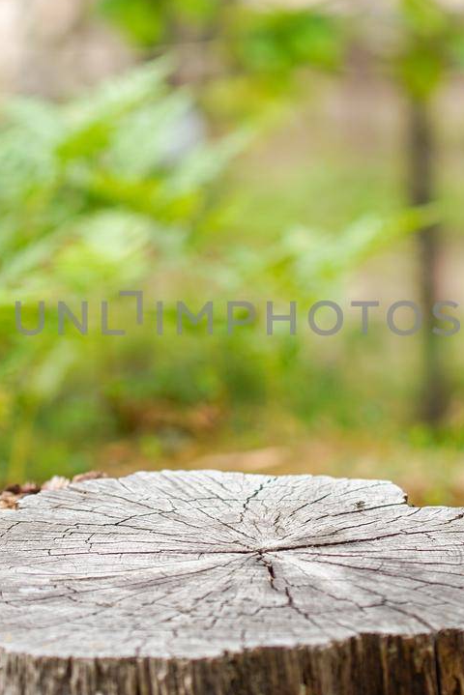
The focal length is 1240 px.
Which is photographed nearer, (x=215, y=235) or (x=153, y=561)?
(x=153, y=561)

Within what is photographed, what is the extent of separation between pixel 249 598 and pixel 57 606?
314 millimetres

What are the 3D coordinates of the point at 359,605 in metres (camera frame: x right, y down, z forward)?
(0.21, 0.42, 2.02)

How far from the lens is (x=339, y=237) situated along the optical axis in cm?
544

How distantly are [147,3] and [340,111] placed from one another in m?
18.7

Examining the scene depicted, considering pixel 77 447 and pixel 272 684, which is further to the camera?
pixel 77 447

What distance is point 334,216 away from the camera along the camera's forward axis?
14.6 m

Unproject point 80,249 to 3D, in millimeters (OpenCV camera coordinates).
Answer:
(-513, -332, 4204)

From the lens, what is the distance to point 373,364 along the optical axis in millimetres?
12961

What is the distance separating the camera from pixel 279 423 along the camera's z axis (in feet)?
18.3

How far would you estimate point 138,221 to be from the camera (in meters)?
4.61

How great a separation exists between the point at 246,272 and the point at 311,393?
1560 millimetres

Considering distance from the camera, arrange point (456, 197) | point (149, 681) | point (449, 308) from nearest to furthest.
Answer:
point (149, 681) → point (449, 308) → point (456, 197)

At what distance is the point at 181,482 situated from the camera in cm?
279

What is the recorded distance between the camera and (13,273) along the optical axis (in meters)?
4.25

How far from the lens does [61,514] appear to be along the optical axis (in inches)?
100

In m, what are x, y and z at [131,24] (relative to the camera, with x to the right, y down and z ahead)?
(-0.53, -1.70, 6.51)

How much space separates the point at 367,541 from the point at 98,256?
6.56 ft

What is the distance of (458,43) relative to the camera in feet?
20.5

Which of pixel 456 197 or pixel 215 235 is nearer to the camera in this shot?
pixel 215 235

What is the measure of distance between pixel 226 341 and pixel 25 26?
5.34 meters

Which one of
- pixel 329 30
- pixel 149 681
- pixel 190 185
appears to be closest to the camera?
pixel 149 681

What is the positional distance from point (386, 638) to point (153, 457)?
9.71 ft
